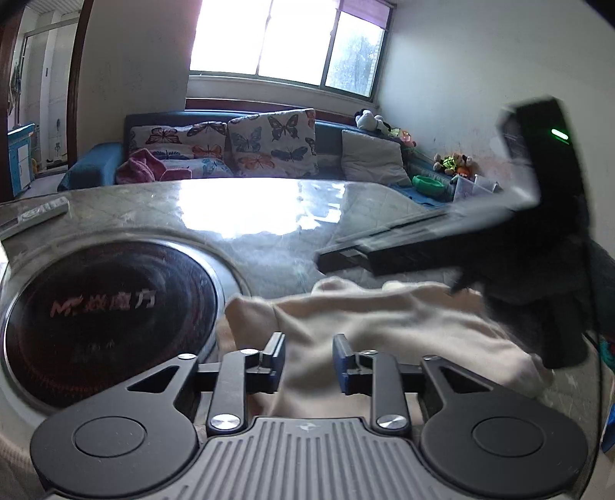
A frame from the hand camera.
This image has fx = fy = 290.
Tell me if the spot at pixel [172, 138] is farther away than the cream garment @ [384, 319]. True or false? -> True.
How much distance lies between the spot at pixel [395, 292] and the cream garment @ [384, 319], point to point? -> Approx. 4.1 centimeters.
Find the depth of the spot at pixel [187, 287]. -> Approx. 25.2 centimeters.
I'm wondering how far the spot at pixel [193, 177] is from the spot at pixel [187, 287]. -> Approx. 130.0 centimeters.
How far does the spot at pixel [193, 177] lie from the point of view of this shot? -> Approx. 135.1 centimeters.
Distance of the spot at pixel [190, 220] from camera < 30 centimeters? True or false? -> False.
